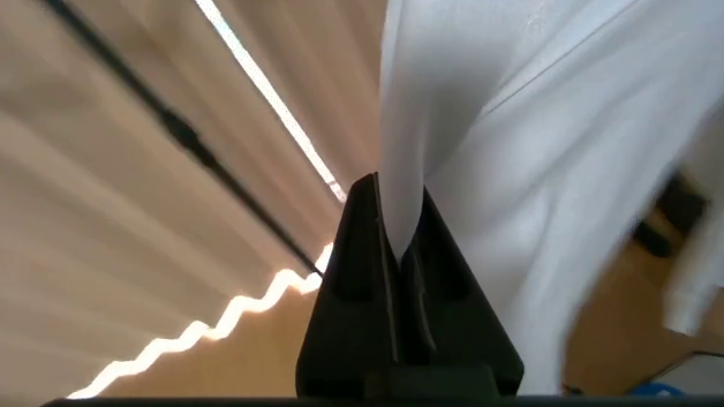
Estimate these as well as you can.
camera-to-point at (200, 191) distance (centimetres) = 87.7
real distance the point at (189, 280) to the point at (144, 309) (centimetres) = 16.9
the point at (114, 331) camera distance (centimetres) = 113.6
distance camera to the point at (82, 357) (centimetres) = 118.0
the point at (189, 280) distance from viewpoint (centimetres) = 109.0
